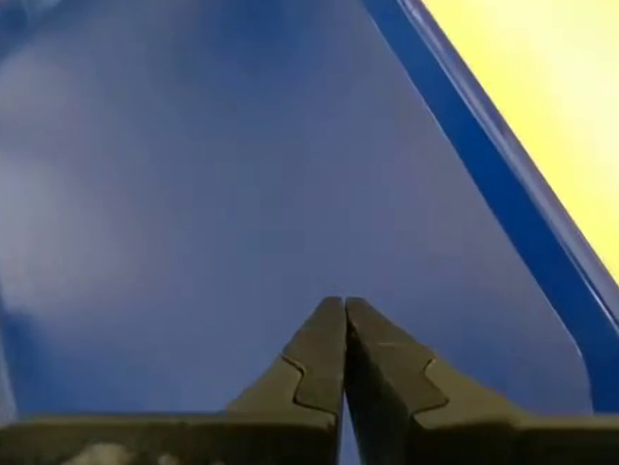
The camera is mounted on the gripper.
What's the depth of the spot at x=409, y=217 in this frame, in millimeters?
224 millimeters
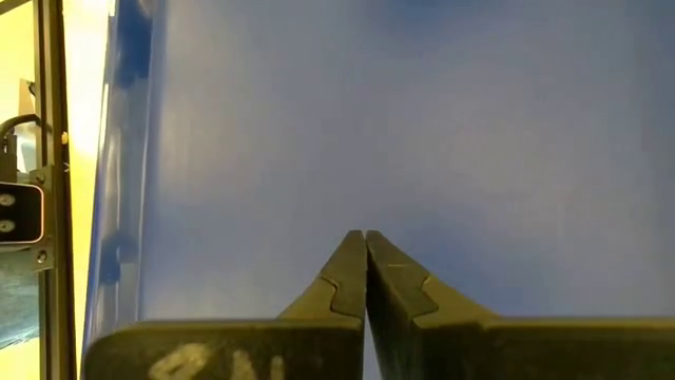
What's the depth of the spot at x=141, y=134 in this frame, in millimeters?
239 millimeters
